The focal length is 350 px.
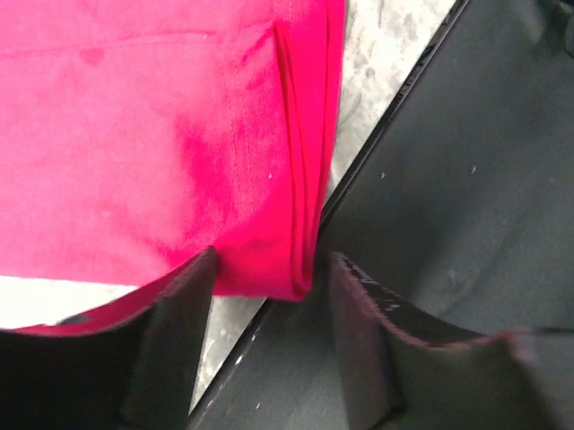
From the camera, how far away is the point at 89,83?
0.514ft

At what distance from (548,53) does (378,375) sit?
14.4cm

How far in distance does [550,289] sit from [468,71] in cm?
9.5

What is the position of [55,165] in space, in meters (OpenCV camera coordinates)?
(-0.106, -0.024, 0.160)

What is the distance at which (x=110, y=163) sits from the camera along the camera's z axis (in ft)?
0.517

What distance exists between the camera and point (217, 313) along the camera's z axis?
0.160 m

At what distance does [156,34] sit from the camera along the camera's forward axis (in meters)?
0.152

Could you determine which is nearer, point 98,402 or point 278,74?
point 98,402

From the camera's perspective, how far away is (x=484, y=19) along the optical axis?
0.138 m

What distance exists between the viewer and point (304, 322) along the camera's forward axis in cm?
15.5

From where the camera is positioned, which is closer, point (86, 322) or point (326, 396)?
point (86, 322)

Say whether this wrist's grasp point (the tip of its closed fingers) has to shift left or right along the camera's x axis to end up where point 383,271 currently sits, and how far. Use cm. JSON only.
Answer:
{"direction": "right", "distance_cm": 4.7}

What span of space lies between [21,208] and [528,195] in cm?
22.3

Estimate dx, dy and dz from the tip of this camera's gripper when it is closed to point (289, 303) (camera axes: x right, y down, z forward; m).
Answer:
(0.007, 0.020, 0.006)

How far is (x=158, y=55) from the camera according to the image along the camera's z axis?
15.2cm

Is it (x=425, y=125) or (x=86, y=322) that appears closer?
(x=86, y=322)

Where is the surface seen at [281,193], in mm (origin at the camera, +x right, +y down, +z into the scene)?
(-2, -9, 142)

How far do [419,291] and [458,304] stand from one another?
0.017m

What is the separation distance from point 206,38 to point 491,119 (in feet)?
0.402

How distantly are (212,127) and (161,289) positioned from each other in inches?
3.06

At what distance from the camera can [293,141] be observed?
0.468 feet

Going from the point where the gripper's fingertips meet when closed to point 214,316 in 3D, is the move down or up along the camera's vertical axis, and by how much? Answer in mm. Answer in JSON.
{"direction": "down", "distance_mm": 28}

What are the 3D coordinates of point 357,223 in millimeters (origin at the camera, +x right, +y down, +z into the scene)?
(30, 3, 149)

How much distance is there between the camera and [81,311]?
6.54 inches

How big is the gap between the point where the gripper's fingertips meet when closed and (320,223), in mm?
26
